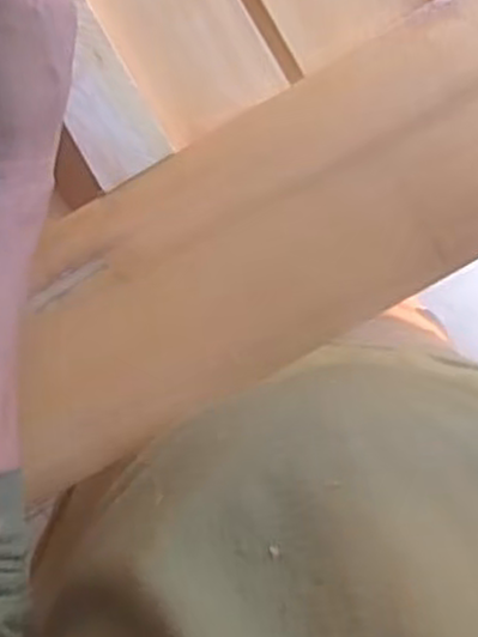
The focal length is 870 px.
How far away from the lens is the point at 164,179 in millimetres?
447

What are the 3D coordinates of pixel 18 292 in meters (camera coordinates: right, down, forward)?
(-0.102, -0.012, 0.396)

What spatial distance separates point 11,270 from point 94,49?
0.127 m

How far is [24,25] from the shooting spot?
1.207ft

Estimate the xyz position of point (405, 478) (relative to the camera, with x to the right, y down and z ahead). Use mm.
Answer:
(56, 53, 322)

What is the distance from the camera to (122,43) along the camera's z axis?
44.2 centimetres

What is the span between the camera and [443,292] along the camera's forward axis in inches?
55.58

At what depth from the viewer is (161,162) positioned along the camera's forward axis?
0.446 meters

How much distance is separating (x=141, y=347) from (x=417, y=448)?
17.5 cm

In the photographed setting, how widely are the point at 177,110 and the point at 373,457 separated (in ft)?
0.702

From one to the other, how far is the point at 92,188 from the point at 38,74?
0.257 feet

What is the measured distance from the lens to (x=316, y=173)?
1.485 feet

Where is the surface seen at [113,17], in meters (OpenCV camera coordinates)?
(-0.066, -0.160, 0.439)

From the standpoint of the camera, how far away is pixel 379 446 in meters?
0.341

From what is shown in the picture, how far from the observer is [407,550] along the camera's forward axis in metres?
0.290

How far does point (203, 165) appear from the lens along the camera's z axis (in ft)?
1.467
